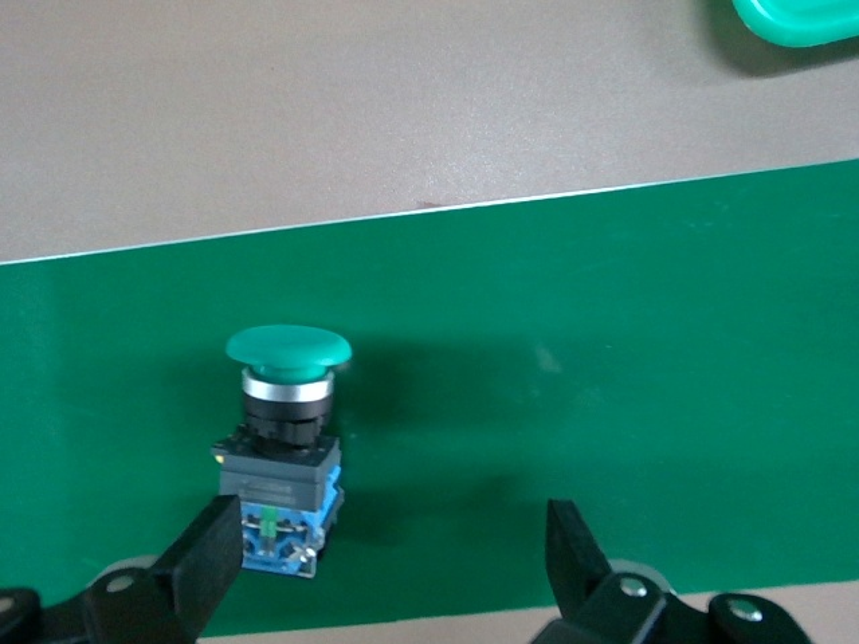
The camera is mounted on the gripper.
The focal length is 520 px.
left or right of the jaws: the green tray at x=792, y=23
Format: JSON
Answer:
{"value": "right"}
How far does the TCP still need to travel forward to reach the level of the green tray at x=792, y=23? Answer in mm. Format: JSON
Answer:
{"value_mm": 66}
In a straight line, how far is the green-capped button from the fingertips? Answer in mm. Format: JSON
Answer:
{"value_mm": 61}
